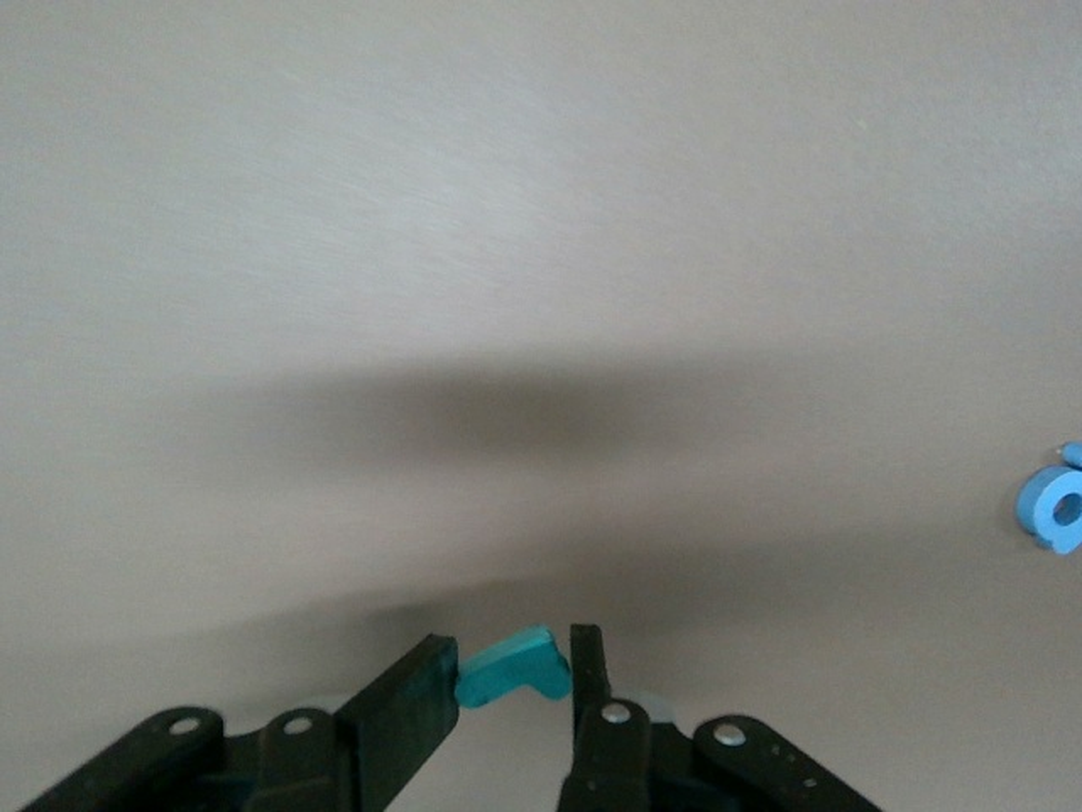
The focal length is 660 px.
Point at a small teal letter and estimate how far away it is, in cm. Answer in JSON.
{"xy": [513, 665], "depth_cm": 14.0}
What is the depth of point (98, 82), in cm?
16.5
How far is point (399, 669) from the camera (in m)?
0.137
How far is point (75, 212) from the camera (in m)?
0.169
